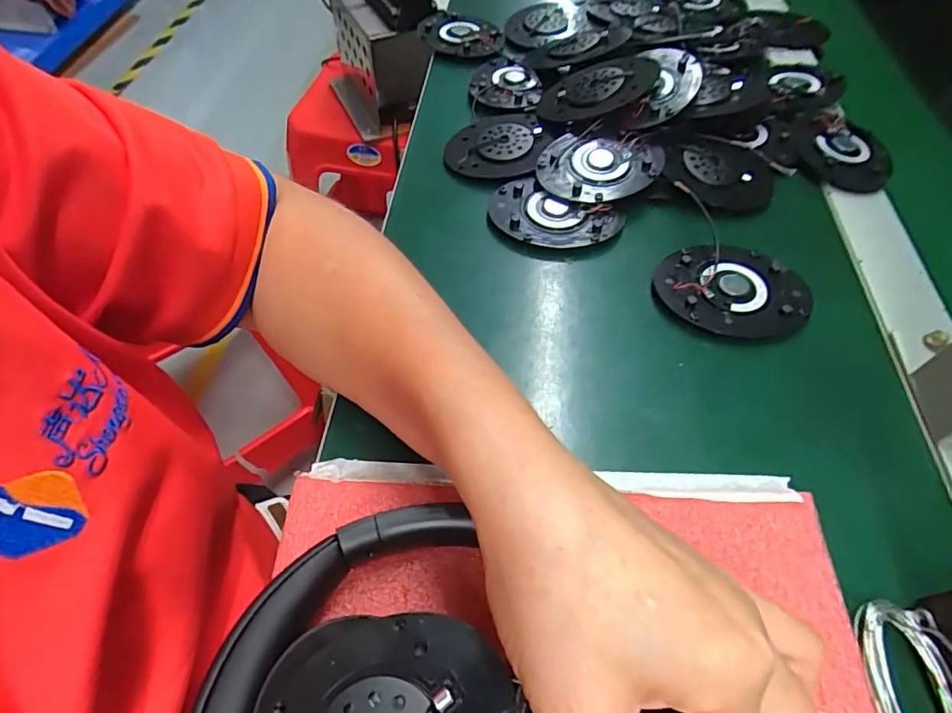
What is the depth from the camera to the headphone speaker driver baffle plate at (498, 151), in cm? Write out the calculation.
Edges: (447, 142), (550, 142)
Real size across the line of sight ≈ 7.5 cm
Size in pixels = 550 - 447 = 103 px
Focal length ≈ 530 px
Distance from the camera = focal length × real size / size in pixels = 530 × 7.5 / 103 = 38.6 cm
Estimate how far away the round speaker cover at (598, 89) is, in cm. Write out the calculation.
Edges: (537, 116), (659, 65)
Real size across the line of sight ≈ 9.7 cm
Size in pixels = √((659 - 537)² + (116 - 65)²) = 132 px
Distance from the camera = focal length × real size / size in pixels = 530 × 9.7 / 132 = 38.9 cm
